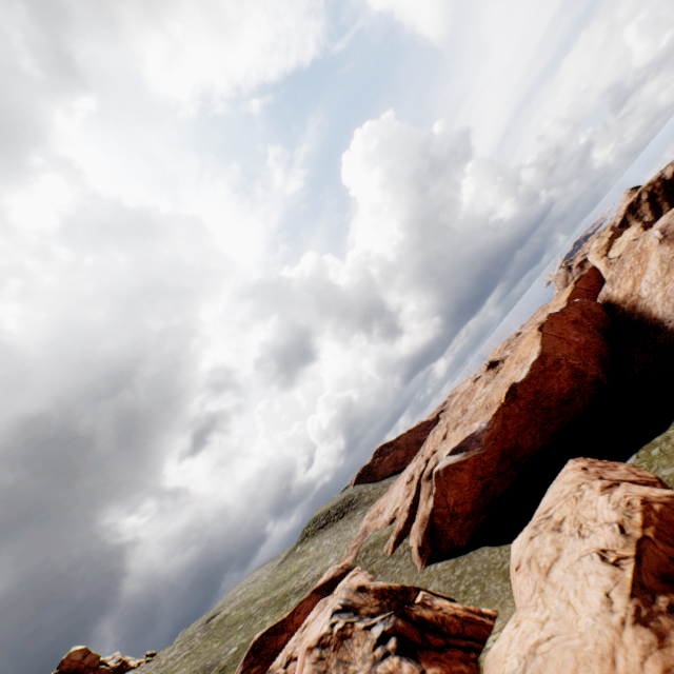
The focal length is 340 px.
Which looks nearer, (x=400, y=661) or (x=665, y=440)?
(x=400, y=661)

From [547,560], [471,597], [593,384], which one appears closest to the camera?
[547,560]

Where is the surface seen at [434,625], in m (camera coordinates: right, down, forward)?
(4.71, 13.93, 16.30)

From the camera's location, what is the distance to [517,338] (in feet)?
234

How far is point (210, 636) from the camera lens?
47.1 meters

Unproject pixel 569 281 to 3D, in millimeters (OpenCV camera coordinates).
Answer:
(52240, -12438, 75812)

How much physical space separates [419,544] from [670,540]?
21409 mm

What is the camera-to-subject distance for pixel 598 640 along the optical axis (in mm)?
10945

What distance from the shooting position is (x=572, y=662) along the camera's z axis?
1088 cm

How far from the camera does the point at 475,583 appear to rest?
2242 cm

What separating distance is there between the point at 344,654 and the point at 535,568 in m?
9.71

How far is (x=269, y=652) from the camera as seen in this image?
99.3 feet

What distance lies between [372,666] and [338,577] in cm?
2506

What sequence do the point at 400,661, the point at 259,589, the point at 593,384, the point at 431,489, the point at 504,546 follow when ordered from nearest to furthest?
the point at 400,661
the point at 504,546
the point at 431,489
the point at 593,384
the point at 259,589

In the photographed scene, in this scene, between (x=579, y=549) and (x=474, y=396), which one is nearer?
(x=579, y=549)

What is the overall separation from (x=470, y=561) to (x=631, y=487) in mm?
13981

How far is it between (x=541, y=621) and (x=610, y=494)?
5968 mm

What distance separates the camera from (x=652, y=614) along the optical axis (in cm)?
1055

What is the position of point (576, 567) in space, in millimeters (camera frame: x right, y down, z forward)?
(9759, 9373, 13727)

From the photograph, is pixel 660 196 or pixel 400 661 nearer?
pixel 400 661

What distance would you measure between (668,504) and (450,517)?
18591 mm

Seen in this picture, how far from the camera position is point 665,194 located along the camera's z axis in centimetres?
5825

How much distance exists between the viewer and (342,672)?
14.9 metres
